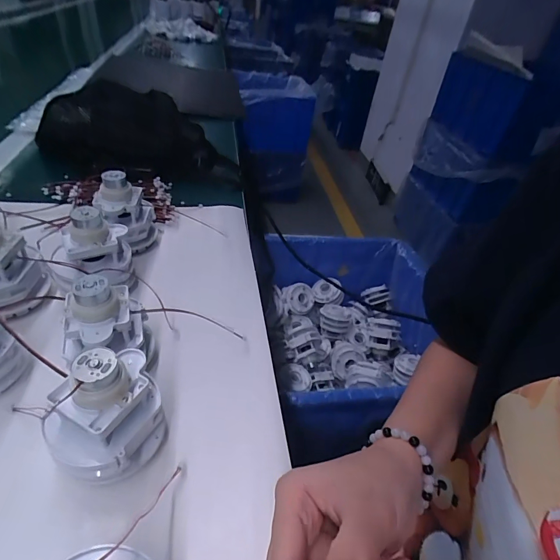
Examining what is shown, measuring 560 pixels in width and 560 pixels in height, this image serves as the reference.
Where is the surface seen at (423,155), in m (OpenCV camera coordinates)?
(0.796, -0.693, 2.016)

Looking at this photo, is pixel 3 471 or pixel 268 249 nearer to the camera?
pixel 3 471

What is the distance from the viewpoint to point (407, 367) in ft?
2.298

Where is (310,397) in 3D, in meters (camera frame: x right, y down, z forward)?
(0.043, 0.166, 0.510)

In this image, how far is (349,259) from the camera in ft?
2.809

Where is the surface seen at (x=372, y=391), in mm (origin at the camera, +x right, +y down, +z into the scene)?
(135, 163, 532)

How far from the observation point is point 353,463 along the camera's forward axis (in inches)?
7.97

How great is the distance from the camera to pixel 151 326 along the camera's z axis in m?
0.327

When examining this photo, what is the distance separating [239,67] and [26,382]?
2573mm

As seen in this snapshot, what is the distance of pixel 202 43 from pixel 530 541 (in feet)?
5.975

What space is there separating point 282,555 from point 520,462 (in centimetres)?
13.8

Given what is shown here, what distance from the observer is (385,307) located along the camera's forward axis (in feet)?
2.895

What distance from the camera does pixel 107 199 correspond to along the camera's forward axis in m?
0.385

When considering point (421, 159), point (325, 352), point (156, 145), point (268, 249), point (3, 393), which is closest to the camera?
point (3, 393)

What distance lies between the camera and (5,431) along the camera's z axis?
10.07 inches

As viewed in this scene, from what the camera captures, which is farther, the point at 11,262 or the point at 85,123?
the point at 85,123

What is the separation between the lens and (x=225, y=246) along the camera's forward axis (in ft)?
1.398

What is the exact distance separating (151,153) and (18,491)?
458 mm

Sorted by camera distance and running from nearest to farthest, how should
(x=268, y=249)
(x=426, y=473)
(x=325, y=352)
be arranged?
(x=426, y=473) < (x=325, y=352) < (x=268, y=249)

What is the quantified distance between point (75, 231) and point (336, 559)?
0.309 metres

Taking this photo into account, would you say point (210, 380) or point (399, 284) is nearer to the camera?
point (210, 380)

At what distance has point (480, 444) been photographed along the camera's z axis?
26.4 cm

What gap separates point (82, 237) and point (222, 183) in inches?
11.59
